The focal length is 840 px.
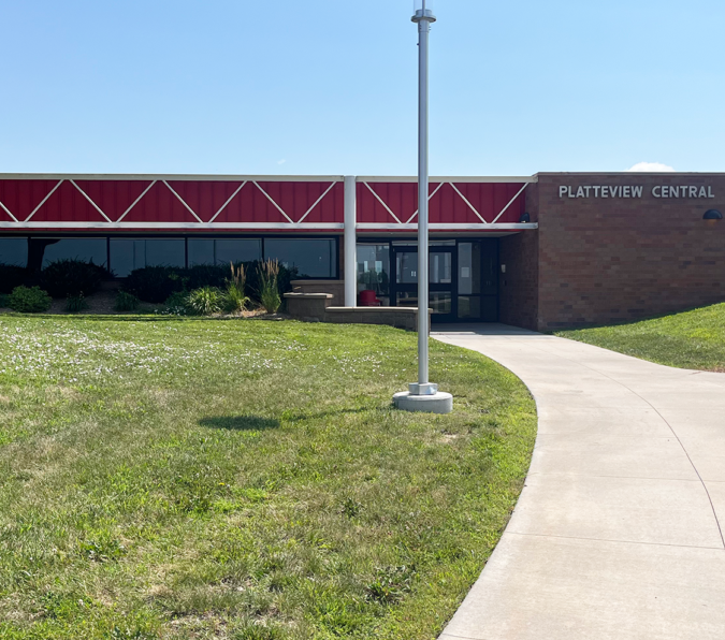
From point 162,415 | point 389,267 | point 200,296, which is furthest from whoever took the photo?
point 389,267

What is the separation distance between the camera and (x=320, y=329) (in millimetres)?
18892

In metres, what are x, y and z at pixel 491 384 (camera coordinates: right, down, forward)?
(1.72, 0.87, 11.18)

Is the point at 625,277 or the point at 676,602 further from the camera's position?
the point at 625,277

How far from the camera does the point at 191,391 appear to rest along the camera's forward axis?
9690 millimetres

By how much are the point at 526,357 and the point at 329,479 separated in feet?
33.0

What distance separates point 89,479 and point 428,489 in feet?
7.91

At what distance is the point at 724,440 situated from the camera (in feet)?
25.4

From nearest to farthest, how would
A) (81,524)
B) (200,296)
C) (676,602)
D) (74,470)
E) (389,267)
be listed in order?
(676,602)
(81,524)
(74,470)
(200,296)
(389,267)

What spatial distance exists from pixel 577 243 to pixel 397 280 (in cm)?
653

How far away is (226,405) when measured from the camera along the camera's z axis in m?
8.95

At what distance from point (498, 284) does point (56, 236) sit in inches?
571

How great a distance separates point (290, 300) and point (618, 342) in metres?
8.15

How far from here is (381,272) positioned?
27.8m

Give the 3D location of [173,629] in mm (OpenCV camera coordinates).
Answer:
(-857, 1405, 3833)

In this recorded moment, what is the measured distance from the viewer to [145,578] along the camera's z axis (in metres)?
4.38

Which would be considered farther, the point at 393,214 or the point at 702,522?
the point at 393,214

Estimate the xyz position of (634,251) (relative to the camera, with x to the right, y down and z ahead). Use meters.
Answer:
(7.73, -1.94, 23.79)

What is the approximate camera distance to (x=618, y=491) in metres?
6.18

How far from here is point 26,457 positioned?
6500mm

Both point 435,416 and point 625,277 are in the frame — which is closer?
point 435,416

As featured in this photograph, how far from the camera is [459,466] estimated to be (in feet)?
21.9

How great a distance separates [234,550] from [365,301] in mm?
20343
